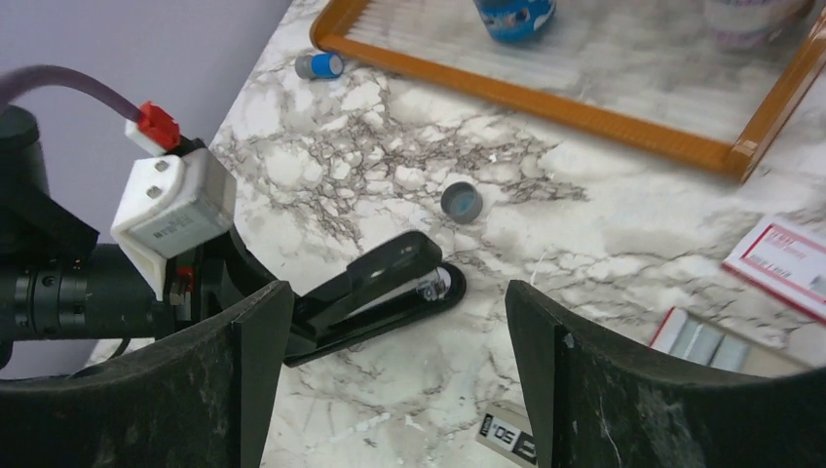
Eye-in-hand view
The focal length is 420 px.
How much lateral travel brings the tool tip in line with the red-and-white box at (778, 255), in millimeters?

208 millimeters to the right

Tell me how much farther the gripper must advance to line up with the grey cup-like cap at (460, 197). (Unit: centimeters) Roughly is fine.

17 centimeters

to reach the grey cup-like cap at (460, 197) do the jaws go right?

yes

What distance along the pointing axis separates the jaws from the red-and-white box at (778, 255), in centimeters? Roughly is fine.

6 centimeters

